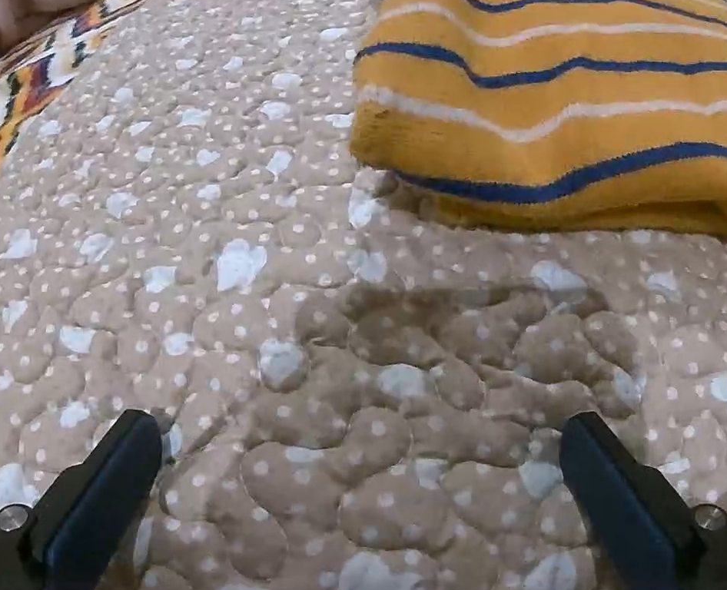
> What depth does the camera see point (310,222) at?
152mm.
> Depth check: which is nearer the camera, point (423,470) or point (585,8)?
Point (423,470).
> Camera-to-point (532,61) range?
138mm.
